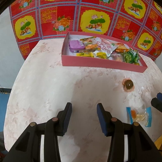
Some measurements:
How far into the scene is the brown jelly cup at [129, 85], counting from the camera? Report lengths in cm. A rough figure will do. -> 16 cm
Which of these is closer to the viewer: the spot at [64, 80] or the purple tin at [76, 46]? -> the spot at [64, 80]
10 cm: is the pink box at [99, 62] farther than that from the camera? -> yes
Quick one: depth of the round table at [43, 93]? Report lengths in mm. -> 136 mm
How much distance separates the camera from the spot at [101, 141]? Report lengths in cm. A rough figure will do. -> 10 cm
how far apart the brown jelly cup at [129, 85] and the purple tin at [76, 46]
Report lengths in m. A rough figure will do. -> 0.18 m
